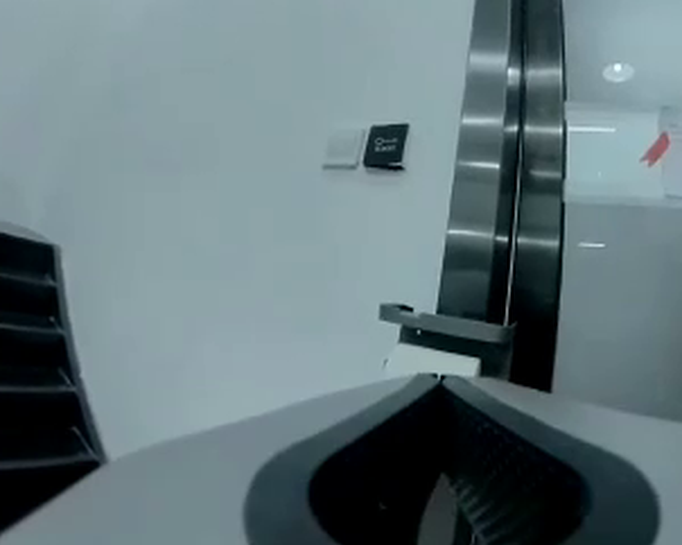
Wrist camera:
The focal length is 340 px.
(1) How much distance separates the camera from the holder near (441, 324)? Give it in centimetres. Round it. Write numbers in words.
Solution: thirty-nine centimetres
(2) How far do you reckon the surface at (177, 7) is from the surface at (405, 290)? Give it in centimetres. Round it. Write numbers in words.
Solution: one hundred seventy-six centimetres
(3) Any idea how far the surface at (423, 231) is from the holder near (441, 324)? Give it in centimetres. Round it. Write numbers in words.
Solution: twenty-two centimetres
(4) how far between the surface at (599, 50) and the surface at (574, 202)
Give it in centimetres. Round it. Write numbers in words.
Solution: forty centimetres
